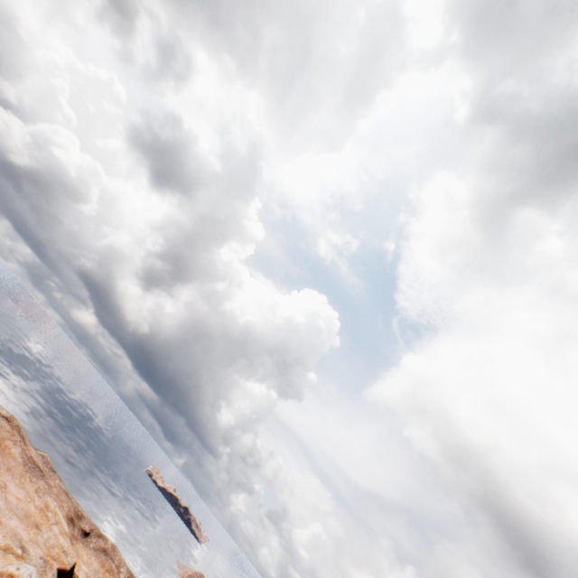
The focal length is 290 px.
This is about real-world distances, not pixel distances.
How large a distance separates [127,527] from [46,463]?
60.7 metres

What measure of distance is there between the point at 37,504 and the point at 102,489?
6896 cm

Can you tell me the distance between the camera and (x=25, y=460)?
2800cm

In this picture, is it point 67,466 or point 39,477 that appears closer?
point 39,477

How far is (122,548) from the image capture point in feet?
211

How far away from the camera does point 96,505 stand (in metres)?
68.1

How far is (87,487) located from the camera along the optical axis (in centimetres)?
7081

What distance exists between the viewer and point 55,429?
7950 cm

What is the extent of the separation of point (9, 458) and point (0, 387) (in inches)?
2339

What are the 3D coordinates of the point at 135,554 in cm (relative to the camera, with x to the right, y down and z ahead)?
(-3610, 6235, 6775)

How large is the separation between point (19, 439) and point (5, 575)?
15471 mm

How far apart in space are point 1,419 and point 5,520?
31.7 feet

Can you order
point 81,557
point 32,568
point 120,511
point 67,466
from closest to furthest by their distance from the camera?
point 32,568
point 81,557
point 67,466
point 120,511

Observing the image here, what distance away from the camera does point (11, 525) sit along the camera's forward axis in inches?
843

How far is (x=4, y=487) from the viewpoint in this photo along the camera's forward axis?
23.5 m

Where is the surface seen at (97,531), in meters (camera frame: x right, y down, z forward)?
(-24.64, 31.28, 37.28)

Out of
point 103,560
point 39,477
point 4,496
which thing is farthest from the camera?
point 103,560

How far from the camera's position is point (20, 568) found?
17875mm

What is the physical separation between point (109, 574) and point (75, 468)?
5143 centimetres

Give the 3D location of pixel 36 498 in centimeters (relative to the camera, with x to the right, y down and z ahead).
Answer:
(-2342, 1940, 2681)

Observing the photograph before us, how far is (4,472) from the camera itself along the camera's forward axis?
24.6 metres

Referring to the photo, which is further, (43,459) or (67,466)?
(67,466)

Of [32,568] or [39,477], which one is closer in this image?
[32,568]
